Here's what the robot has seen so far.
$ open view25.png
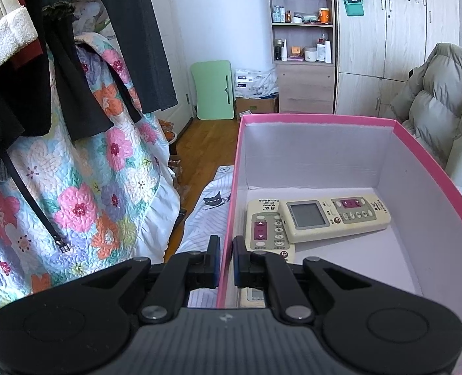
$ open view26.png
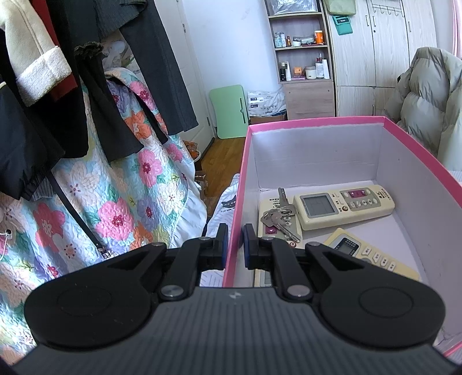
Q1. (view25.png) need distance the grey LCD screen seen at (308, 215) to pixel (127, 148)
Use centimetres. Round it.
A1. roughly 85 centimetres

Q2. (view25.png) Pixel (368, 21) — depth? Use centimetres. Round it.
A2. Looks like 123 centimetres.

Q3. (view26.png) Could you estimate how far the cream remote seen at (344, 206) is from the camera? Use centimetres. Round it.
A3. About 25 centimetres.

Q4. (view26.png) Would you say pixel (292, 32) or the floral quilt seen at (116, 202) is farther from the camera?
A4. Pixel (292, 32) is farther.

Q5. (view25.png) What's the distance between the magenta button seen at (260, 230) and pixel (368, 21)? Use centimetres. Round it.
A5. Looks like 182 centimetres.

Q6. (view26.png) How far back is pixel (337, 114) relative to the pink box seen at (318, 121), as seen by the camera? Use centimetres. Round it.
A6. I'd say 143 centimetres.

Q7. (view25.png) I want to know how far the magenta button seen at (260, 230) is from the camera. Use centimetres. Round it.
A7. I'd estimate 26 centimetres.

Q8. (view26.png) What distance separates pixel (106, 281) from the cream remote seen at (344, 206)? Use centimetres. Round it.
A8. My estimate is 26 centimetres.

